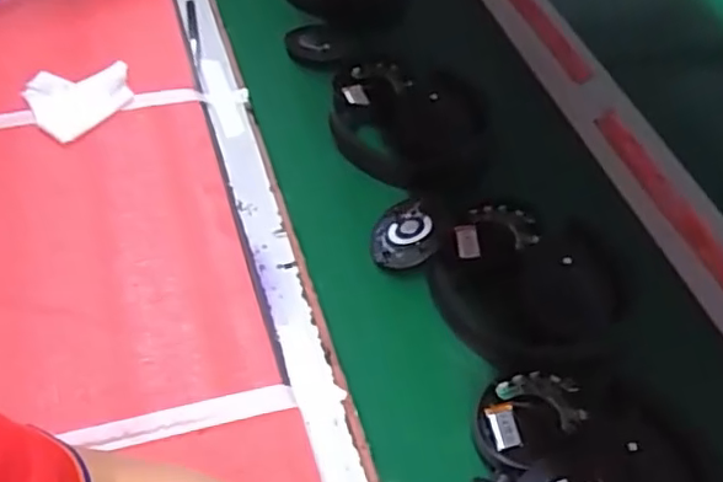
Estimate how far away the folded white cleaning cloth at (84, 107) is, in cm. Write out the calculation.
Endpoints: (29, 110), (127, 67)
Real span: about 10.1 cm
Span in pixels = sqrt((127 - 29)^2 + (110 - 67)^2) = 107 px
Focal length: about 690 px
Depth = focal length * real span / span in pixels = 690 * 10.1 / 107 = 65.1 cm
